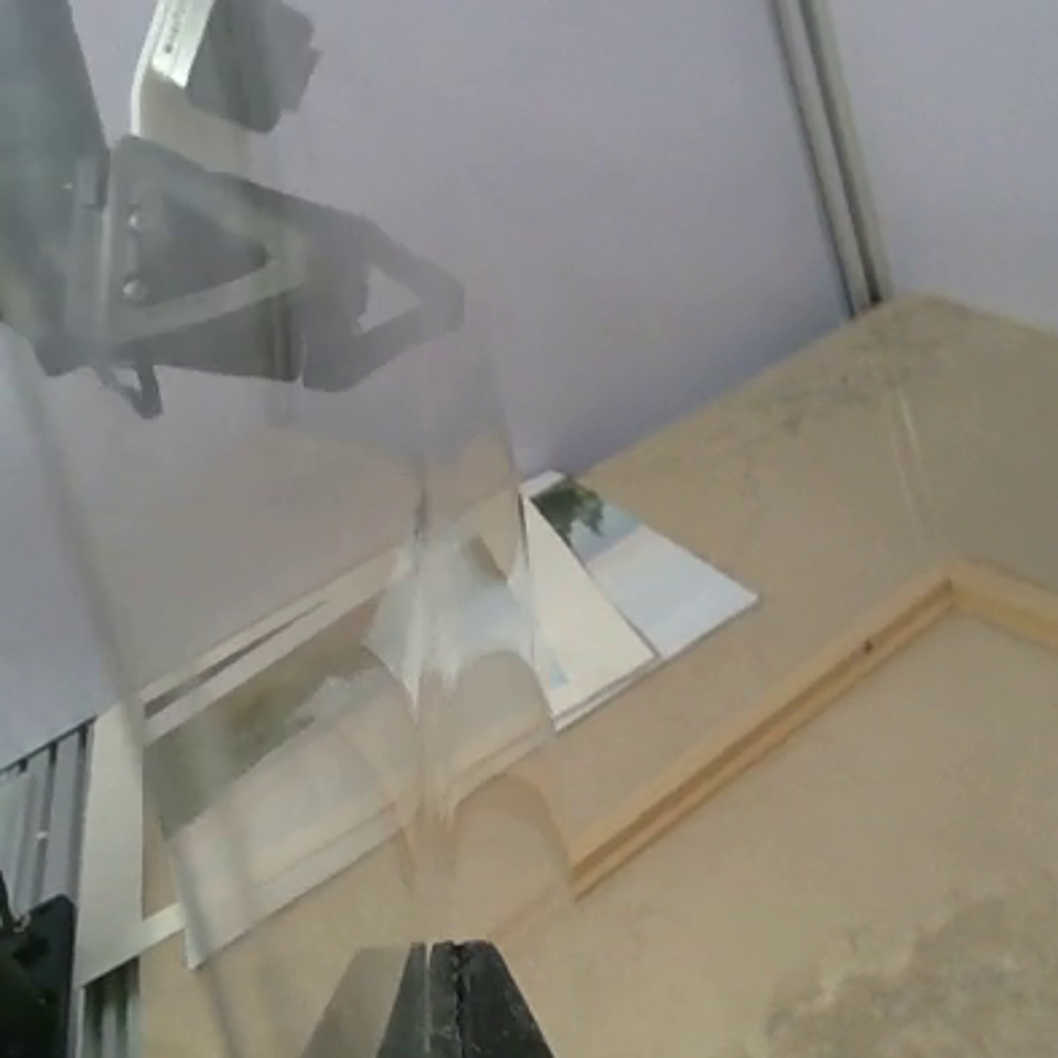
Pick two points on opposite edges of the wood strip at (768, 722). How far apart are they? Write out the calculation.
Actual size ~ 25.5 cm
Edges: (572, 875), (950, 582)
Apparent size = sqrt((950 - 572)**2 + (875 - 582)**2) = 478 px
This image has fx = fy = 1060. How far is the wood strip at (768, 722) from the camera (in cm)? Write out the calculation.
Distance = focal length * actual size / apparent size = 1060 * 25.5 / 478 = 56.5 cm
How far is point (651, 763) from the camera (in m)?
0.560
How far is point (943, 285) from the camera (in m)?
0.773
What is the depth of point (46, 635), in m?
0.849
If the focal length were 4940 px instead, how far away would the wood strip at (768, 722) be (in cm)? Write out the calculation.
Distance = focal length * actual size / apparent size = 4940 * 25.5 / 478 = 263.5 cm
